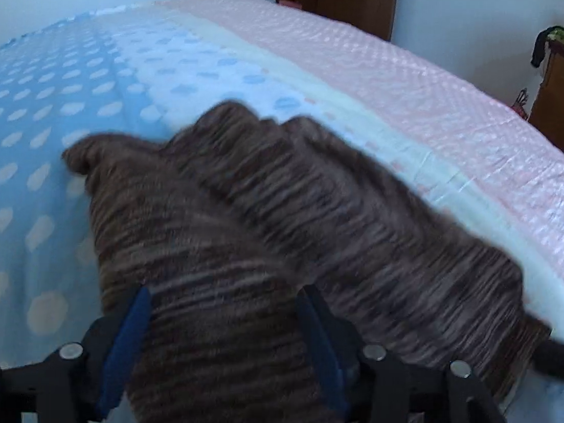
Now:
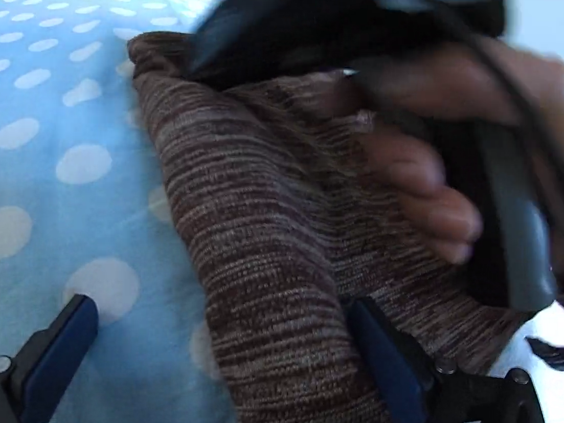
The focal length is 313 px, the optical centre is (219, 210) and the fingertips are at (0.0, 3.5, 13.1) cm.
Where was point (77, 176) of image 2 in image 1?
[44, 325]
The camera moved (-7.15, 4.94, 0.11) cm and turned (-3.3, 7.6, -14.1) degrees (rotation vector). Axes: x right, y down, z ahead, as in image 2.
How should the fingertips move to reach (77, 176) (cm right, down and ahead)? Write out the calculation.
In image 1: (44, 325)
Lens distortion: too large to triangulate
Estimated depth ~ 14.8 cm
Right of the camera ~ -7.3 cm
Down from the camera ~ -1.8 cm
Offset = (right, down, depth) - fingertips = (-7.3, -1.8, 14.8) - (0.0, 3.5, 13.1) = (-7.3, -5.3, 1.7) cm
Between the fingers? no
